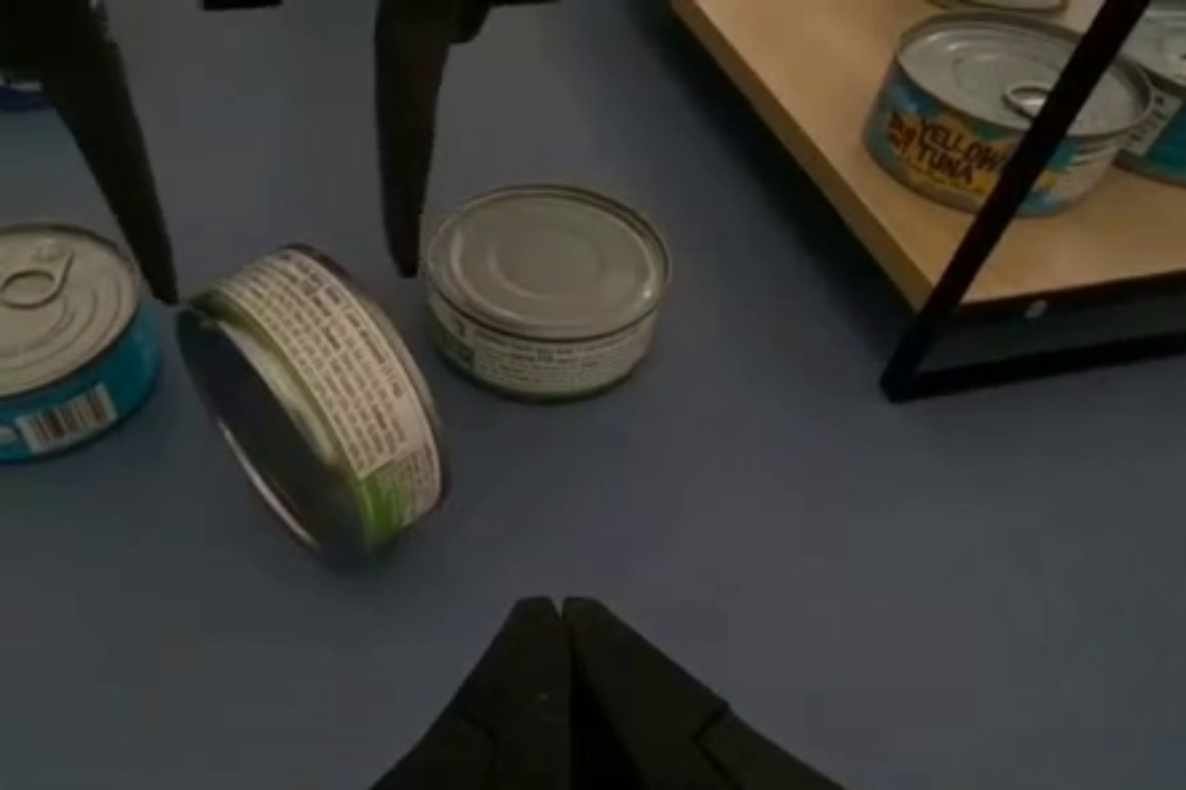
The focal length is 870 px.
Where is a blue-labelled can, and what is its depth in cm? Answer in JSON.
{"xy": [14, 338], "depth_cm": 28.0}
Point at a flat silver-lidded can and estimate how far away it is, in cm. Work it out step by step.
Position in the image: (547, 282)
Opposite edges: (427, 291), (665, 291)
Size in pixels = 665 - 427 = 238 px
Physical size ≈ 8.2 cm
Depth = focal length · physical size / size in pixels = 870 · 8.2 / 238 = 30.0 cm
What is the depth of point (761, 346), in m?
0.328
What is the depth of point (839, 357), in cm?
32.6
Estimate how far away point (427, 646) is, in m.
0.251
